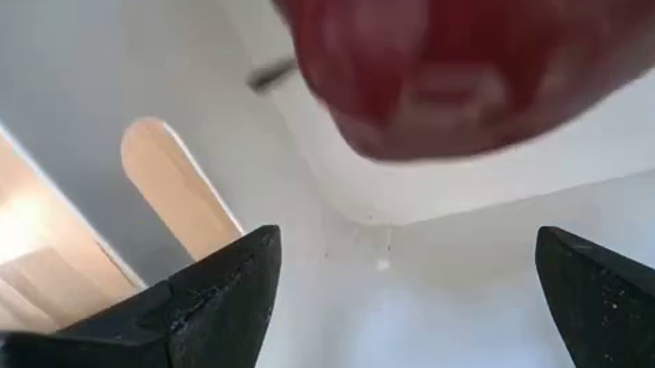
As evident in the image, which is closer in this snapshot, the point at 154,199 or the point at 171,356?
the point at 171,356

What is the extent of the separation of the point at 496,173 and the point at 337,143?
2.45 inches

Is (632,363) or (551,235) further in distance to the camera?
(551,235)

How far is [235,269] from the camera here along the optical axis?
8.3 centimetres

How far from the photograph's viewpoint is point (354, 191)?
181mm

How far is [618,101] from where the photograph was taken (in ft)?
0.465

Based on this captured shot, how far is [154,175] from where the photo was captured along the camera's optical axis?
0.187 metres

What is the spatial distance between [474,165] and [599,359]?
0.095m

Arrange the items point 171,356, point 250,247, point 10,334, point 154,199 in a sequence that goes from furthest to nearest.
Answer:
point 154,199 → point 250,247 → point 171,356 → point 10,334

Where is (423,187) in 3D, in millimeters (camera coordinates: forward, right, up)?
(175, 39, -1)

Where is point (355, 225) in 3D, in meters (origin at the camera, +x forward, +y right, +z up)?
(0.193, 0.013, -0.018)

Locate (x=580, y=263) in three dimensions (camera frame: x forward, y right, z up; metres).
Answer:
(0.084, 0.050, -0.016)

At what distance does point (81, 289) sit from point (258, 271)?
190 mm

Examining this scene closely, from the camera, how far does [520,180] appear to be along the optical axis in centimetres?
16.7

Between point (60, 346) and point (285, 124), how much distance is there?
12.7 cm

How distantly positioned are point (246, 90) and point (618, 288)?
12.8cm

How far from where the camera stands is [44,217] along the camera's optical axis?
0.212m

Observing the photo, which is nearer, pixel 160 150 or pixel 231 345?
pixel 231 345

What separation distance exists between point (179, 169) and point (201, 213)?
0.023 m

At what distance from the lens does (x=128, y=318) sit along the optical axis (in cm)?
6.5

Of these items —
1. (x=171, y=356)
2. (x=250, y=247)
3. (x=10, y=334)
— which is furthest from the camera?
(x=250, y=247)

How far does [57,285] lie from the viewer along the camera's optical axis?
241 mm

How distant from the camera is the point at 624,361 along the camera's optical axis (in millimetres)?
73
